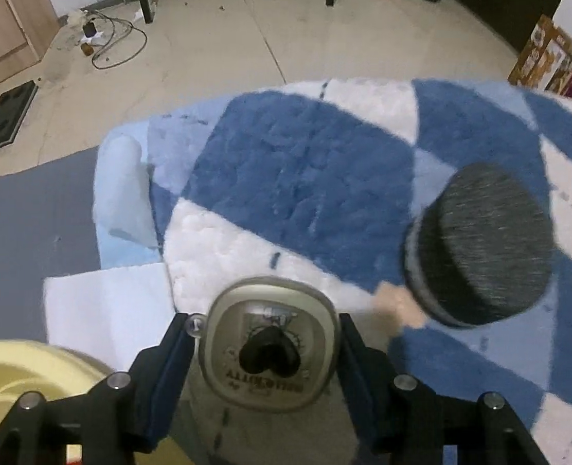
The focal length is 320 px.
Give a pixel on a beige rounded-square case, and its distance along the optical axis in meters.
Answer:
(271, 344), 0.101 meters

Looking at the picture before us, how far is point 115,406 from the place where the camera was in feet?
0.206

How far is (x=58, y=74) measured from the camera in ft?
3.047

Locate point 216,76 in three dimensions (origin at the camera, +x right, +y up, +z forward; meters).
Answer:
(-0.216, 0.504, 0.917)

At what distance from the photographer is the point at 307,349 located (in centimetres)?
10.4

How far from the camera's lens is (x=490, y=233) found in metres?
0.111

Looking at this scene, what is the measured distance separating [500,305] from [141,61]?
1232 mm

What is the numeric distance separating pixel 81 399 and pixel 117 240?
0.316 ft

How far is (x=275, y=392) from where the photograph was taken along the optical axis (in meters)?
0.101

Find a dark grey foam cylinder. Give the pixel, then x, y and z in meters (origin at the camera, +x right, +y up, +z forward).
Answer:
[482,252], at (0.078, -0.008, 0.108)

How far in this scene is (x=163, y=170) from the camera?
0.533 ft

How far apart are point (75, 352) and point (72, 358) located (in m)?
0.020

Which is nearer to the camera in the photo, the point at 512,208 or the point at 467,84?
the point at 512,208

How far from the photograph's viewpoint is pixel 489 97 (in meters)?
0.206

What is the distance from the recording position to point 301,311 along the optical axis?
0.107 metres

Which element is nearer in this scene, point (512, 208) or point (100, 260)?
point (512, 208)

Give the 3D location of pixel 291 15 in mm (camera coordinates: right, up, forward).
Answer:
(43, 932, 1136)

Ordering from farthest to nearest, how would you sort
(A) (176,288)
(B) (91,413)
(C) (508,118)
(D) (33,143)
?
(D) (33,143) → (C) (508,118) → (A) (176,288) → (B) (91,413)

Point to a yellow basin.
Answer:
(1, 396)

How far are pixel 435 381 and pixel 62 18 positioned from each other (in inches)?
80.09
